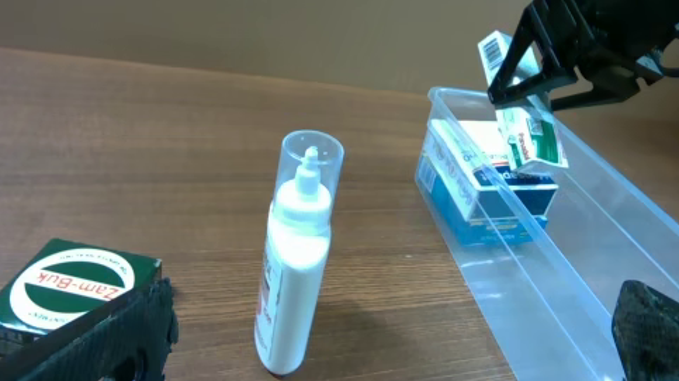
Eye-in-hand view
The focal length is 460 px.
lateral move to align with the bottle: left: 4.6 centimetres
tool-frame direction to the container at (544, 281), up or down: down
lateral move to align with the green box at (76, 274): left: 17.9 centimetres
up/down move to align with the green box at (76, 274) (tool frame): down: 10.6 centimetres
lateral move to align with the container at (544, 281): right: 8.9 centimetres
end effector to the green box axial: 12.3 centimetres
